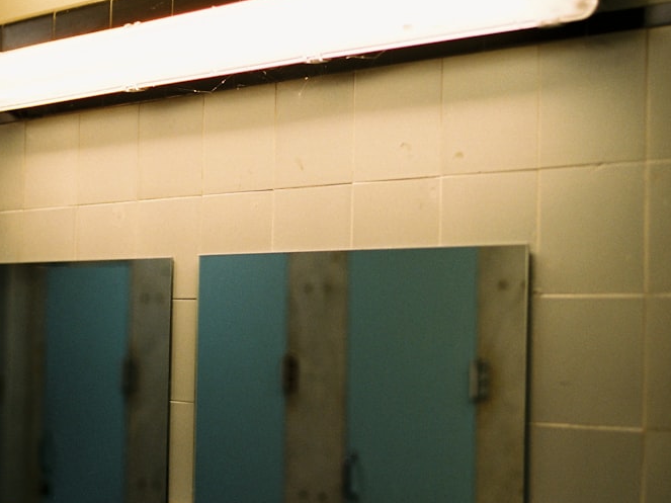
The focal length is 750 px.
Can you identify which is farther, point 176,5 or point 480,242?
point 176,5

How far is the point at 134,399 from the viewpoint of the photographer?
1.54 metres

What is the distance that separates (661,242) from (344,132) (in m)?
0.57

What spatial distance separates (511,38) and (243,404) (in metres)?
0.80

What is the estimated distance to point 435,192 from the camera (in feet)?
4.20

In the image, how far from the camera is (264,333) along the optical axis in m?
1.40

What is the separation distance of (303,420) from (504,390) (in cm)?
38

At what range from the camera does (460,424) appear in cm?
120

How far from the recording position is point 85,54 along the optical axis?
58.2 inches

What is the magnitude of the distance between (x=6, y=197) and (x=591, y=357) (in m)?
1.35

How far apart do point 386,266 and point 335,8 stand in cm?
43

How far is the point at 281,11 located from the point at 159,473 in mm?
915

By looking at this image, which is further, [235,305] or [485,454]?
[235,305]

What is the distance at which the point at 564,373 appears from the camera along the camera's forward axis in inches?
45.3

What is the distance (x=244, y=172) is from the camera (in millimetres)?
1468

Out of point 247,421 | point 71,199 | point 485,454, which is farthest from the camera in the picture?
point 71,199

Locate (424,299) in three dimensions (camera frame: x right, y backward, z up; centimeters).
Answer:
(15, -125, -8)

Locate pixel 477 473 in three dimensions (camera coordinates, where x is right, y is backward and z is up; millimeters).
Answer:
(226, -1182, -354)

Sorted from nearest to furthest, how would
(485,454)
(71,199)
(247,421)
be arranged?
1. (485,454)
2. (247,421)
3. (71,199)

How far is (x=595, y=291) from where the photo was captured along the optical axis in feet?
3.75

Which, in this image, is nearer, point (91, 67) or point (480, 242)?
point (480, 242)

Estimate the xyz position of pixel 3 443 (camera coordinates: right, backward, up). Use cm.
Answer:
(-76, -170, -44)

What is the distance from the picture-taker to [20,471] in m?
1.67
